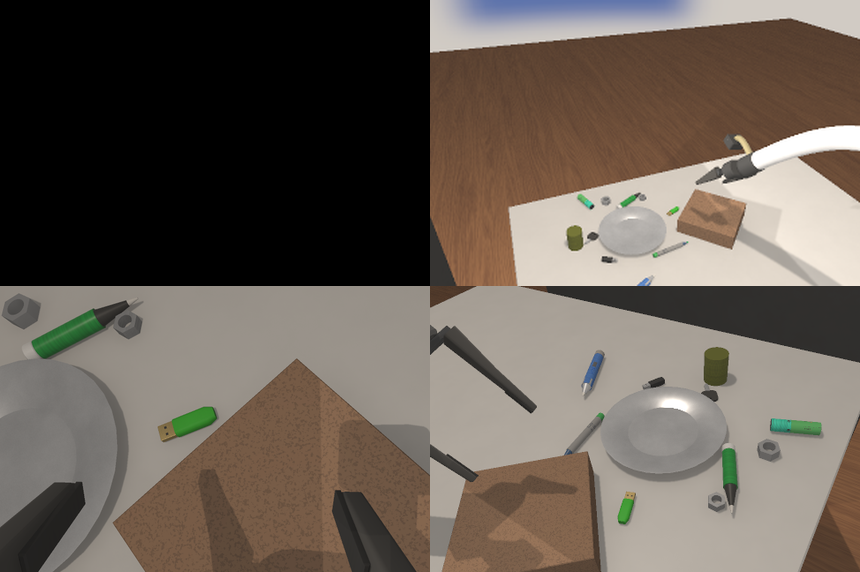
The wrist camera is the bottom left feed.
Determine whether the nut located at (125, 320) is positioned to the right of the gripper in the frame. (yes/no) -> no
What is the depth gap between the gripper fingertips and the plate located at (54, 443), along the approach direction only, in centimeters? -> 17.1cm in the pointing direction.
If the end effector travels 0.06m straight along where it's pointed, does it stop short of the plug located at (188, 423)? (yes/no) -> yes
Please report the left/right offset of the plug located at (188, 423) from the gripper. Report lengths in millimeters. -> 32mm to the left.
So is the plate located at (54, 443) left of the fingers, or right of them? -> For the plate located at (54, 443), it's left.
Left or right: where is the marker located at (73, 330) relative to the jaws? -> From what I can see, left.
